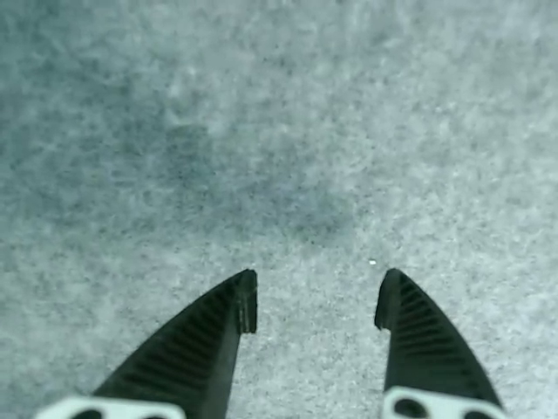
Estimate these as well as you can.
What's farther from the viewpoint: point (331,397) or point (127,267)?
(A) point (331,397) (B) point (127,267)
A
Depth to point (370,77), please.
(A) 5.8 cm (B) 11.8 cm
B
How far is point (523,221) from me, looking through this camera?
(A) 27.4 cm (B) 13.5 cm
B
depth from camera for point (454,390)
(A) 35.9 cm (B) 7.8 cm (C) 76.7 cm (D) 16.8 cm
B
